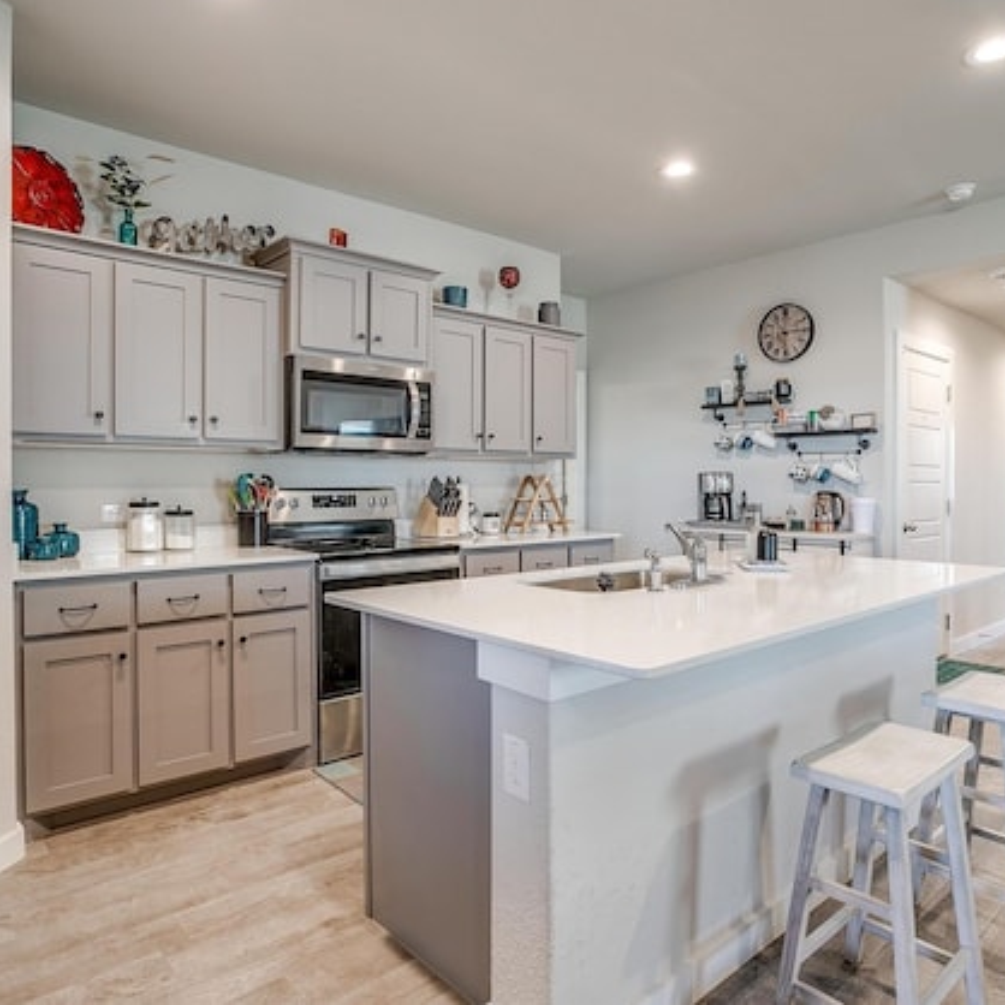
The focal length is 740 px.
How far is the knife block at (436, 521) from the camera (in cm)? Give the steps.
Edges: (413, 520), (460, 520)
Actual span ≈ 26.9 cm
Span in pixels = 460 − 413 = 47 px
Distance = focal length × actual span / span in pixels = 740 × 26.9 / 47 = 423.5 cm
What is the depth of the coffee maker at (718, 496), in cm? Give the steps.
Edges: (716, 470), (716, 521)
Actual span ≈ 35.7 cm
Span in pixels = 521 − 470 = 51 px
Distance = focal length × actual span / span in pixels = 740 × 35.7 / 51 = 518.0 cm
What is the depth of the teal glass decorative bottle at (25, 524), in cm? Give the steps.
Edges: (25, 488), (26, 560)
Actual span ≈ 27.2 cm
Span in pixels = √((26 − 25)² + (560 − 488)²) = 72 px
Distance = focal length × actual span / span in pixels = 740 × 27.2 / 72 = 279.6 cm
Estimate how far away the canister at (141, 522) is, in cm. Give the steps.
Edges: (144, 498), (144, 553)
Actual span ≈ 23.1 cm
Span in pixels = 553 − 498 = 55 px
Distance = focal length × actual span / span in pixels = 740 × 23.1 / 55 = 310.8 cm
